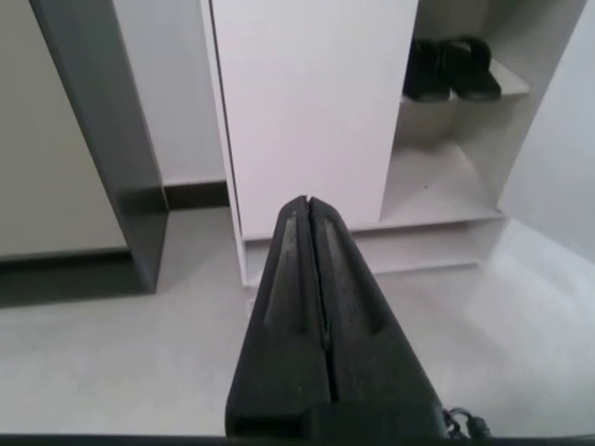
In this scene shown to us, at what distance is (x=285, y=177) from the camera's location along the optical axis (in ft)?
2.071

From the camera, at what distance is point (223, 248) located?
868 mm

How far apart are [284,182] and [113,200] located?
263mm

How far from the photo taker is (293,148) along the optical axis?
1.966ft

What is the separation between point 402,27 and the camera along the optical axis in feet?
1.670

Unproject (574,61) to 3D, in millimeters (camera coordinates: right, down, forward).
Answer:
(363, -213, 560)

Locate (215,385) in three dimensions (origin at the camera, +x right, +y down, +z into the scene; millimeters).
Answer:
(-137, 268, 660)

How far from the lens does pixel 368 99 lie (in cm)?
56.7

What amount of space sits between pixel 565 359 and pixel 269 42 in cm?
68.9

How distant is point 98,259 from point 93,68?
1.243 feet

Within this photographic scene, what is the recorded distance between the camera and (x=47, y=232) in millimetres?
636

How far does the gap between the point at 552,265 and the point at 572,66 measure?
42.7cm

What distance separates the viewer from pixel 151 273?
768 mm

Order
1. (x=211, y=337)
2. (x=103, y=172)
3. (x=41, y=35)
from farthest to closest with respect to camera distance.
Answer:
(x=211, y=337) → (x=103, y=172) → (x=41, y=35)

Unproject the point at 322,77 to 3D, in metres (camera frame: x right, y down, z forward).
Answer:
(0.031, -0.187, 0.534)

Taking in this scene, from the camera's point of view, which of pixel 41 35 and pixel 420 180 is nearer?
pixel 41 35

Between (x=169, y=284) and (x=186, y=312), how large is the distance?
8.4cm

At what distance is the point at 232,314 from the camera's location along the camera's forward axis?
2.484 feet

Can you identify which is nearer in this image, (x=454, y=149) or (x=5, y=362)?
(x=5, y=362)

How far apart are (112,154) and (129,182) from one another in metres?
0.081

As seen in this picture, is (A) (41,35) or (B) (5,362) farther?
(B) (5,362)

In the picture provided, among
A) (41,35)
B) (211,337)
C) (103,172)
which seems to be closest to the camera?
(41,35)

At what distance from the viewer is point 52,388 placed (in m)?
0.649
